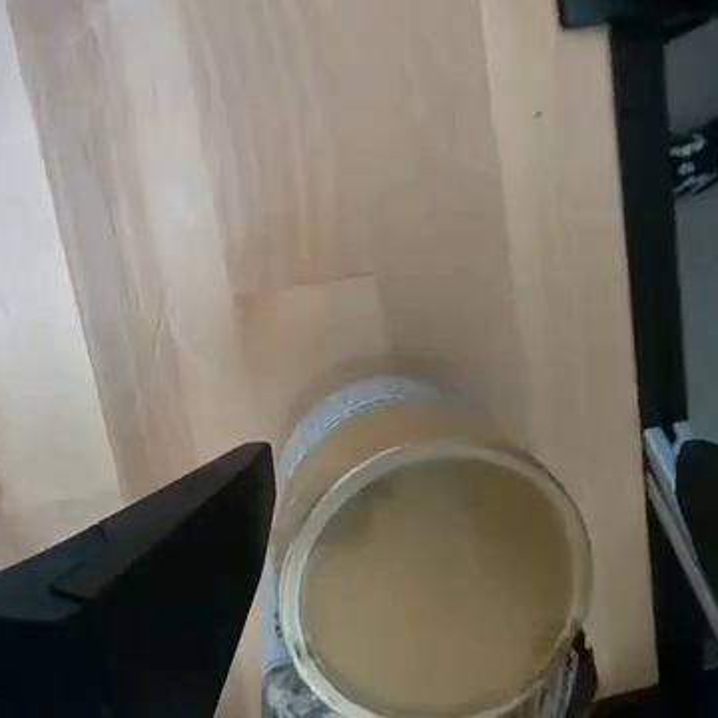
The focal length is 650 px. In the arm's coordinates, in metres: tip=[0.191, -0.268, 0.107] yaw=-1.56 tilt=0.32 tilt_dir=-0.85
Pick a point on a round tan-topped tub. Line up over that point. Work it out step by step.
Round tan-topped tub: at (437, 553)
Where the gripper would land: (467, 476)
Offset right in the picture ≈ -0.005 m
Offset up in the picture ≈ -0.014 m
Picture right, in the arm's axes = (cos(yaw), sin(yaw)) = (cos(-1.56), sin(-1.56)) = (0.011, -1.000)
Picture up, in the arm's axes = (-sin(yaw), cos(yaw)) = (1.000, 0.011)
Move = offset right × picture right + offset up × picture up = -0.005 × (0.011, -1.000) + (-0.014) × (1.000, 0.011) = (-0.014, 0.005) m
New position = tip + move = (0.191, -0.268) + (-0.014, 0.005) = (0.177, -0.263) m
Distance to move = √((-0.014)² + 0.005²) = 0.015 m
Lined up to begin with (within 0.02 m)? 0.015 < 0.02, so yes
